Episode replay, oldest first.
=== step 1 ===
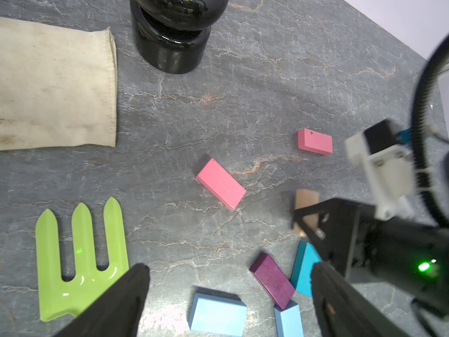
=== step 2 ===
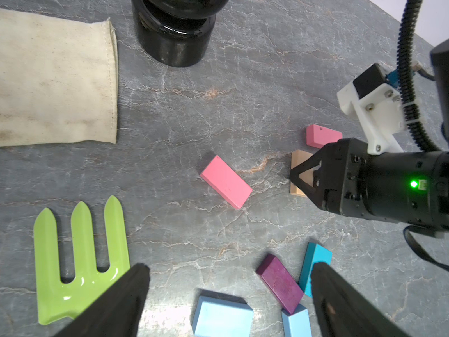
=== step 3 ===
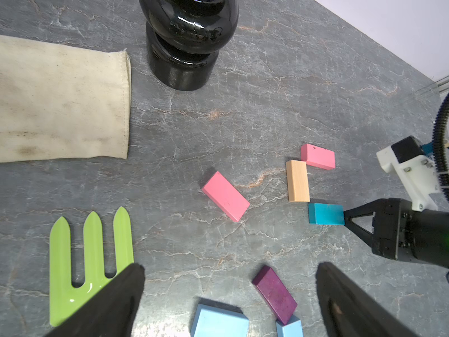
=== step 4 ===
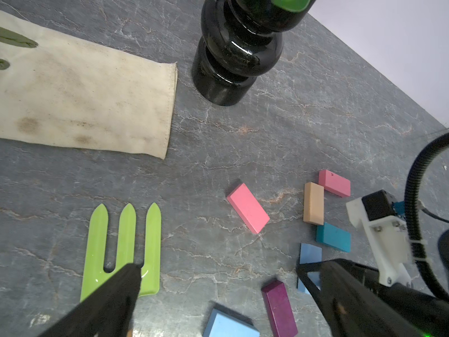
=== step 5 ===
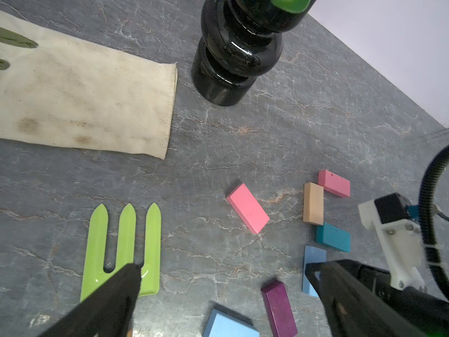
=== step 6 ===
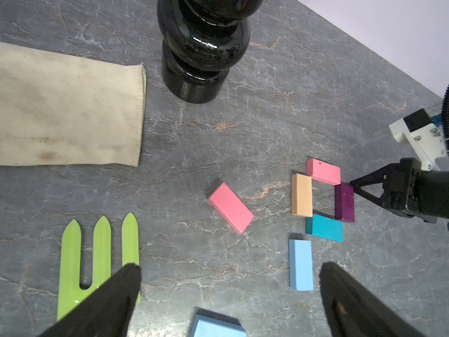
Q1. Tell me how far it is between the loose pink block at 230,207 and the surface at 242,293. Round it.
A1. 4 inches

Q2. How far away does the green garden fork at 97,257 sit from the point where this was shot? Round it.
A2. 8 inches

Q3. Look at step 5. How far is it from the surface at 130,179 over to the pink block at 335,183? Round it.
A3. 13 inches

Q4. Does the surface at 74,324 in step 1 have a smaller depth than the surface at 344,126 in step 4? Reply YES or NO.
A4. YES

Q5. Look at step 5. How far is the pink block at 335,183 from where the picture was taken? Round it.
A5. 13 inches

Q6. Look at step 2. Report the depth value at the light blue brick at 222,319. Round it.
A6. 8 inches

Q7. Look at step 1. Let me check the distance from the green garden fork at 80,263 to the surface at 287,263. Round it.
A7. 9 inches

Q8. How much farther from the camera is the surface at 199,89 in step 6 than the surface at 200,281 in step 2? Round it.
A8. 2 inches

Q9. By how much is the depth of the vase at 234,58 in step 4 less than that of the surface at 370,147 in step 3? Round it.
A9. 7 inches

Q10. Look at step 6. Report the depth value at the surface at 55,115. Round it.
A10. 8 inches

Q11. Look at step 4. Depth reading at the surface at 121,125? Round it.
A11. 9 inches

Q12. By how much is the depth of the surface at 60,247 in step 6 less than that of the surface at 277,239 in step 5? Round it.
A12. 3 inches

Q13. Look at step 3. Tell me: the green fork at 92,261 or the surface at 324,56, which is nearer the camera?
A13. The green fork at 92,261

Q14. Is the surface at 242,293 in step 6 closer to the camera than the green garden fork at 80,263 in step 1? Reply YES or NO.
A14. NO

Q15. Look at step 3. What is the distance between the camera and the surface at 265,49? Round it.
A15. 13 inches

